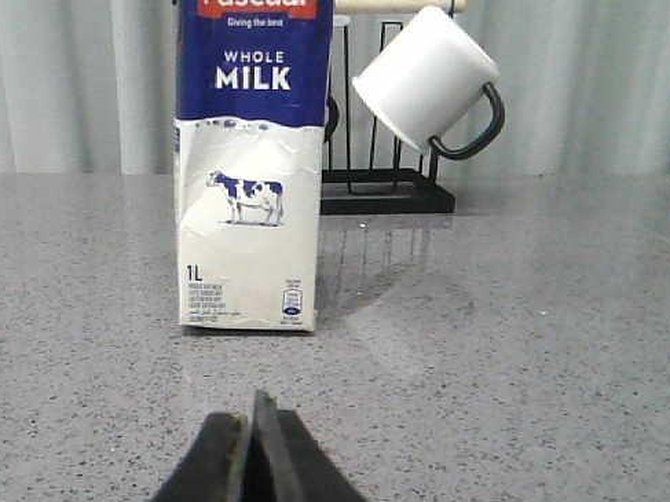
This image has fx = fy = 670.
From the viewpoint of this photo, the white mug is 52.4cm away.
The span of the white mug from edge to edge is 11.1cm.
